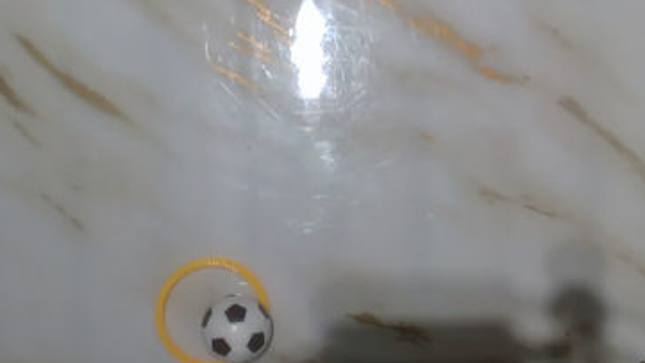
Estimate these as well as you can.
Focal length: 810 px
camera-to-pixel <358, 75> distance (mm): 425
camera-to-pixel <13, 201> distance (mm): 426
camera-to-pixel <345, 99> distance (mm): 425
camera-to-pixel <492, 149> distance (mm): 426
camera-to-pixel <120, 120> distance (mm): 426
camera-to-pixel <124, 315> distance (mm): 427
